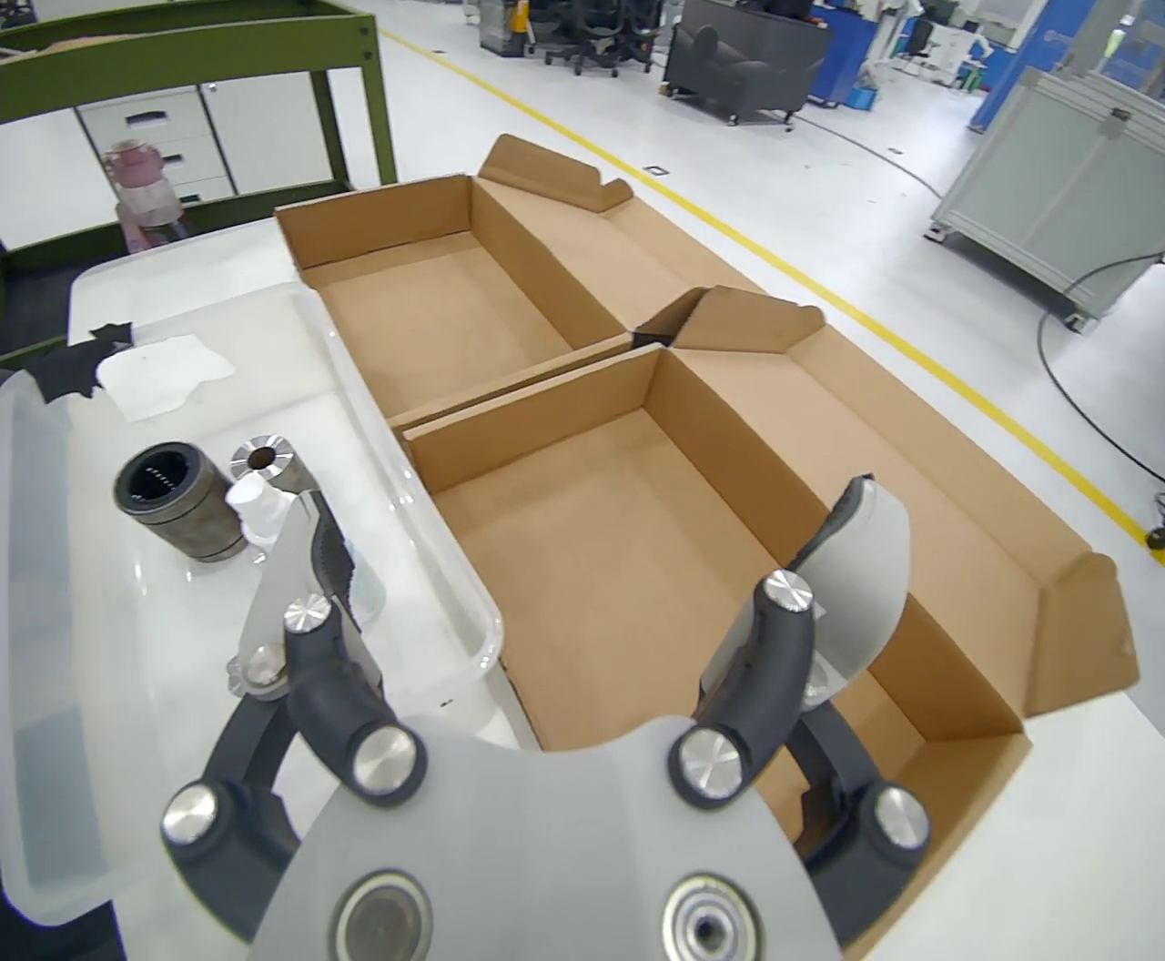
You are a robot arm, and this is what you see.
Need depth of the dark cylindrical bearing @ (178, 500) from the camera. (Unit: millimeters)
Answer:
About 240 millimeters from the camera.
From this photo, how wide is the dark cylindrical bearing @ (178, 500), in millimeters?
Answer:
roughly 54 millimeters
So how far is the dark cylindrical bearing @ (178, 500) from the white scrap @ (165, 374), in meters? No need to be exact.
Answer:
~0.12 meters
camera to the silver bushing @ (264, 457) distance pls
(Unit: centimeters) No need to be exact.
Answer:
Around 29 centimeters.
